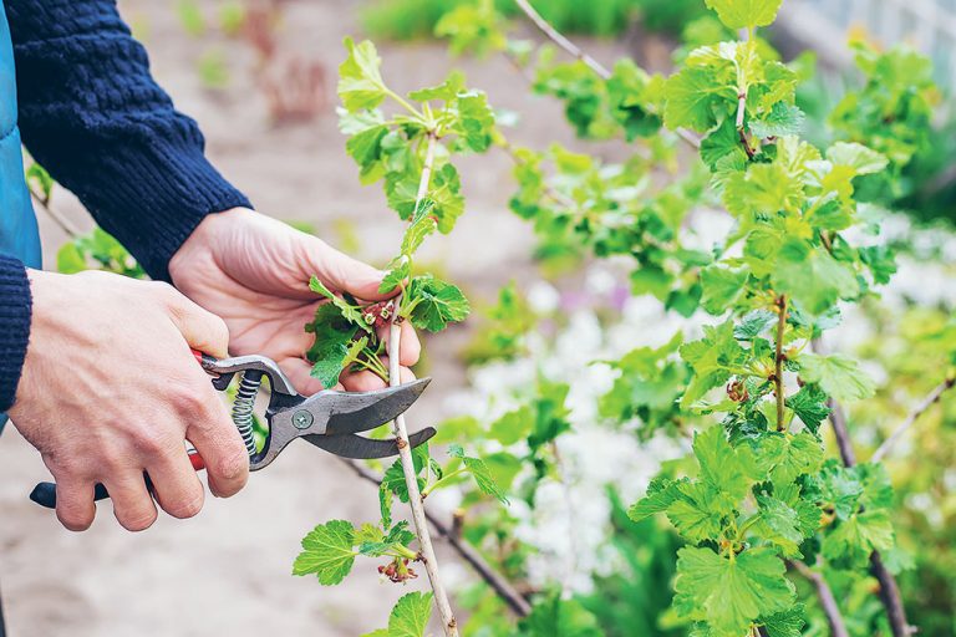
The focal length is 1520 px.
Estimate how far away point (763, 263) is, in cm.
61.2
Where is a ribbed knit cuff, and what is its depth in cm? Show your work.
Pixel: (157, 195)
Endpoints: (93, 213), (223, 178)
Apparent size = √((223 − 93)² + (213 − 178)²) = 135 px
Actual size ≈ 7.5 cm
Depth = focal length × actual size / apparent size = 1520 × 7.5 / 135 = 84.4 cm
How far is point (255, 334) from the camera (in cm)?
84.4
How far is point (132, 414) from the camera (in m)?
0.682
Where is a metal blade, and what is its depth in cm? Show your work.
Pixel: (365, 444)
Endpoints: (303, 437), (437, 432)
Apparent size = √((437 − 303)² + (437 − 432)²) = 134 px
Actual size ≈ 6.9 cm
Depth = focal length × actual size / apparent size = 1520 × 6.9 / 134 = 78.3 cm
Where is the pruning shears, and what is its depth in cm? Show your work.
Pixel: (295, 417)
Endpoints: (37, 484), (422, 391)
Apparent size = √((422 − 37)² + (484 − 391)²) = 396 px
Actual size ≈ 19.7 cm
Depth = focal length × actual size / apparent size = 1520 × 19.7 / 396 = 75.6 cm
